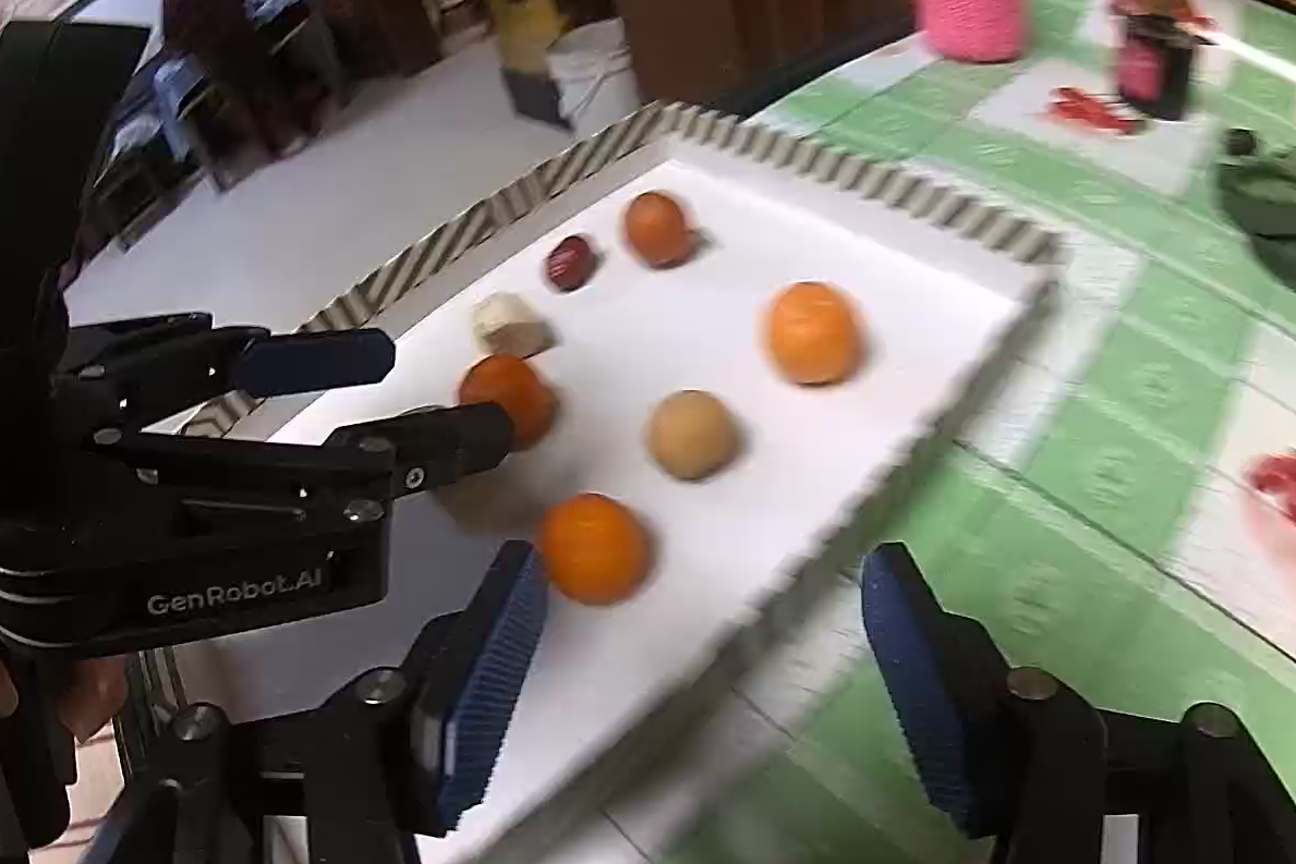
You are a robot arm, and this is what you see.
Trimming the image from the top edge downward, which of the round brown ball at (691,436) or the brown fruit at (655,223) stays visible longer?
the round brown ball
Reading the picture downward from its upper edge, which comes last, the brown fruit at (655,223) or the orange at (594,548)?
the orange
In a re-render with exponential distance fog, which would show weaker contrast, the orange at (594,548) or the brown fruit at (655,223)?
the brown fruit
